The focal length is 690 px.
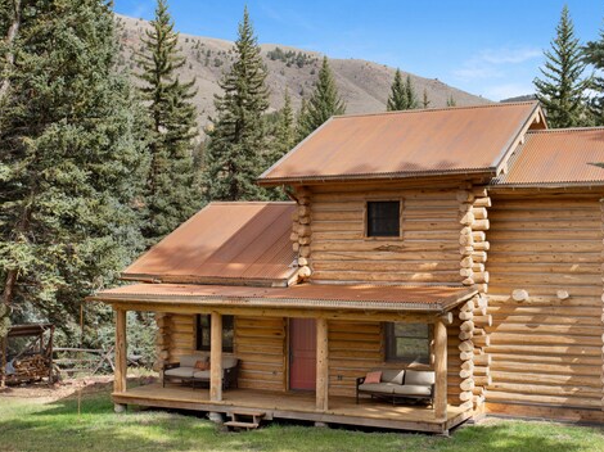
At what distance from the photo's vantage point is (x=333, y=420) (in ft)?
47.9

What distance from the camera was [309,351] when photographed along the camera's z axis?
56.9ft

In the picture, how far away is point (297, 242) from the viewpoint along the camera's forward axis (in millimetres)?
17238

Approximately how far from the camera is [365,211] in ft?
54.3

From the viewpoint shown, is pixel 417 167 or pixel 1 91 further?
pixel 1 91

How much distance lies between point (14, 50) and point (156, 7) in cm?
2056

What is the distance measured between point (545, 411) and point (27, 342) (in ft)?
69.2

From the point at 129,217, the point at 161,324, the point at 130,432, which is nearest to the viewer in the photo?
the point at 130,432

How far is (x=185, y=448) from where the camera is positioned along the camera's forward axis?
13.3 metres

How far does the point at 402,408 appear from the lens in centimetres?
1492

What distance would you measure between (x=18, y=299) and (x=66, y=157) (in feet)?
16.6

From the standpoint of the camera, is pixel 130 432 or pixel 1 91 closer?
pixel 130 432

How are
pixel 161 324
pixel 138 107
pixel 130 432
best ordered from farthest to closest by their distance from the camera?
pixel 138 107, pixel 161 324, pixel 130 432

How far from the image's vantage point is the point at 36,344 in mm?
25998

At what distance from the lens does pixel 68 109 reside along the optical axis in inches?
837

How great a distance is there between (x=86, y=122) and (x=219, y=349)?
32.4 feet

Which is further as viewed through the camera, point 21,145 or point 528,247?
point 21,145

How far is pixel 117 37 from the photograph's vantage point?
32.4 m

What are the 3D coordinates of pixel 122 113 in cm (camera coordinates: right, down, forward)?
(-635, -399, 2508)

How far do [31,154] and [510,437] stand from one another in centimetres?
1514

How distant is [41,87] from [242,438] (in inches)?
468

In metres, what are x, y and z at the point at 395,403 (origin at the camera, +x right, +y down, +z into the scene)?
(2.11, 4.03, 15.43)

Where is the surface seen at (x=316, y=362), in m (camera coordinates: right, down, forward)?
(0.34, 3.11, 15.62)
